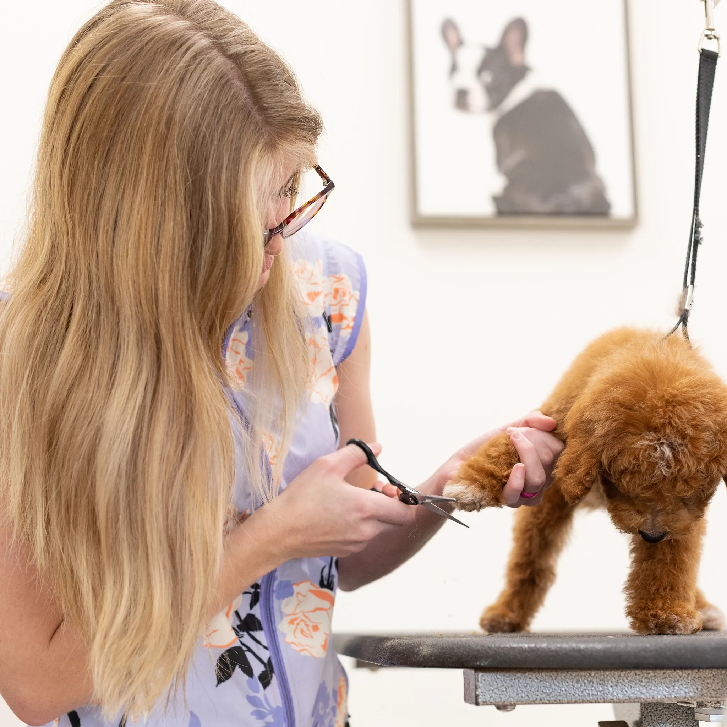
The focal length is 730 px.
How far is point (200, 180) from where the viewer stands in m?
0.70

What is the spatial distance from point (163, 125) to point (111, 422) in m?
0.28

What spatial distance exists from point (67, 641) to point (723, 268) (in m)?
1.52

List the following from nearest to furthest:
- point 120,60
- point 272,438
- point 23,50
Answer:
point 120,60
point 272,438
point 23,50

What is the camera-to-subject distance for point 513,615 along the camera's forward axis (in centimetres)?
97

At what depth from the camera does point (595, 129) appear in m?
1.54

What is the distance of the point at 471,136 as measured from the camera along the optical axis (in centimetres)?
150

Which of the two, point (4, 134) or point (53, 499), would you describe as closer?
point (53, 499)

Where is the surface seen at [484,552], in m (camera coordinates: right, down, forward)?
(0.26, 0.40, 1.56)

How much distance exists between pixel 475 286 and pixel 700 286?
519mm

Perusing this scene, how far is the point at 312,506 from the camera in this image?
2.57 ft

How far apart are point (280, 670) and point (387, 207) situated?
3.24 feet

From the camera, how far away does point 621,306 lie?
5.33ft

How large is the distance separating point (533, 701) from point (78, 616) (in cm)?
43

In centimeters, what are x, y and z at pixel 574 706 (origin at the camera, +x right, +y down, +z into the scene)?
(44, 72, 153)

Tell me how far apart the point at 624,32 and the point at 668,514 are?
3.98 ft

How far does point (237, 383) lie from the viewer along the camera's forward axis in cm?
85

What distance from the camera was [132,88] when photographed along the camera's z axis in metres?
0.68

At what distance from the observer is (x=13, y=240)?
33.8 inches

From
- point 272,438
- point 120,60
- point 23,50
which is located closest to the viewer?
point 120,60

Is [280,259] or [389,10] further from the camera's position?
[389,10]

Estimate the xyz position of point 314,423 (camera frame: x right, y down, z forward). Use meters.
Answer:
(-0.06, 0.07, 0.91)

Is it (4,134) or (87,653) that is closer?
(87,653)
